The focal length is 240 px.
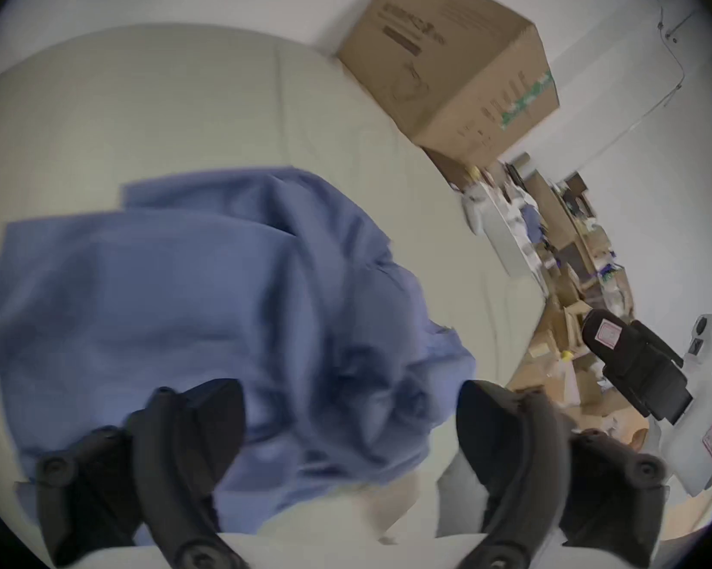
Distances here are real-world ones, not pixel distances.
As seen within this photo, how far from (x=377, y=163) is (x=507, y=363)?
18.02 inches

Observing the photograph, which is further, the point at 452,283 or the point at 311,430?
the point at 452,283

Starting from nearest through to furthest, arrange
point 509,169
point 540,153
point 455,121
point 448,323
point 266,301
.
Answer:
point 266,301 → point 448,323 → point 455,121 → point 509,169 → point 540,153

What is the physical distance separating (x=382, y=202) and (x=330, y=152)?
116 millimetres

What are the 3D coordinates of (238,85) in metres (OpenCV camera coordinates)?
(-0.207, -0.349, 0.301)

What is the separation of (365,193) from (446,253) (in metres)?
0.183

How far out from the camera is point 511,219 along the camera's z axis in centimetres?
58.6

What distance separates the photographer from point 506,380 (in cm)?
38.6

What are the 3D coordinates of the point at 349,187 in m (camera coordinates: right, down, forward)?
(-0.009, -0.141, 0.337)

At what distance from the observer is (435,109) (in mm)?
510

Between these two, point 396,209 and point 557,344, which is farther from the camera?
point 557,344

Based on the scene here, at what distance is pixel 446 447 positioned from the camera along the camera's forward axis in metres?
0.257

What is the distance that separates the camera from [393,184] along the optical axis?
1.361 feet

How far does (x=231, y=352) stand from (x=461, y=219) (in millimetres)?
542

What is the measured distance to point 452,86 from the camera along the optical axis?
1.490 ft

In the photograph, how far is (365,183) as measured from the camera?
365 millimetres

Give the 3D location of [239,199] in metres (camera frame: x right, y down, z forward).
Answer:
(-0.116, -0.084, 0.215)

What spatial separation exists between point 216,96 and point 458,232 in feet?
1.718

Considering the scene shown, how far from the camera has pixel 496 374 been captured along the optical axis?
0.371 meters

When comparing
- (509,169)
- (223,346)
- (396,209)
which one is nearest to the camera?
(223,346)

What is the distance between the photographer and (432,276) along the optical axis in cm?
36.6

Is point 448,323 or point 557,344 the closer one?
point 448,323

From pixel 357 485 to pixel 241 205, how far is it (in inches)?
11.35
